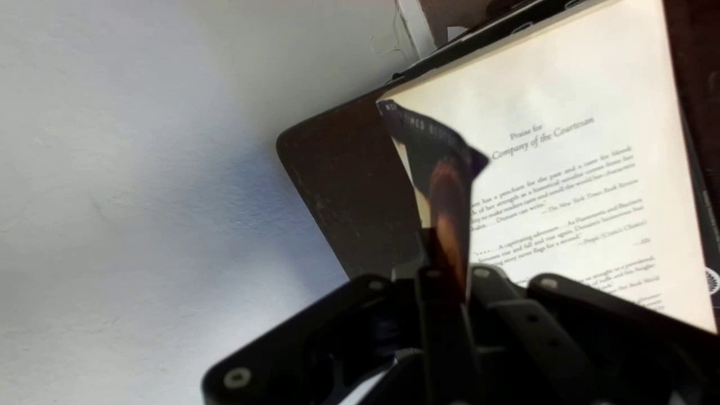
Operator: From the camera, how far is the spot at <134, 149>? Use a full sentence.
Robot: In this image, the depth of the spot at <134, 149> is roughly 60.4 cm.
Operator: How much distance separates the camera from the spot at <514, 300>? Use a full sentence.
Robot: The z-distance from the camera to the spot at <514, 300> is 10.9 cm.
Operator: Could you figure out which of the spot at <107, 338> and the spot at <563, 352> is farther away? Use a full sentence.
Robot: Given the spot at <107, 338> and the spot at <563, 352>, the farther one from the lens is the spot at <107, 338>.
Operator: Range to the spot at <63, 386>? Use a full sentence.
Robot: The spot at <63, 386> is at a depth of 51.9 cm.
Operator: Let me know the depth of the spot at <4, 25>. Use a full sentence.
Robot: The camera is separated from the spot at <4, 25> by 51.2 cm.
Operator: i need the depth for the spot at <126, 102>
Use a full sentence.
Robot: The camera's distance to the spot at <126, 102> comes out to 60.2 cm.
